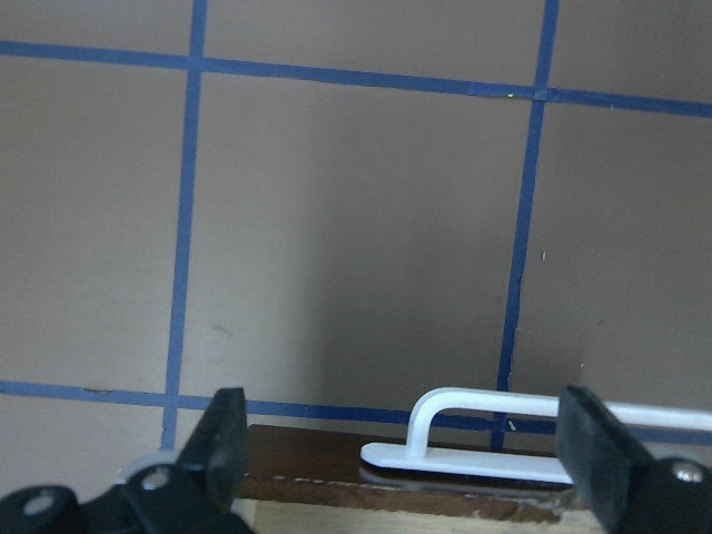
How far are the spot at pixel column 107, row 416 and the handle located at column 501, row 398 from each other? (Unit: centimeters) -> 28 cm
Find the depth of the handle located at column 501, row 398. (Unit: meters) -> 0.26 m
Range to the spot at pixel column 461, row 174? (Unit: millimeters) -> 372 mm
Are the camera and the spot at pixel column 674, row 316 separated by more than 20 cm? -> yes
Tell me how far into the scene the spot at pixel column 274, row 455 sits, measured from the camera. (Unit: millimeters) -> 202 mm
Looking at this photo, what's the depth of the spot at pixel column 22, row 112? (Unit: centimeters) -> 36 cm
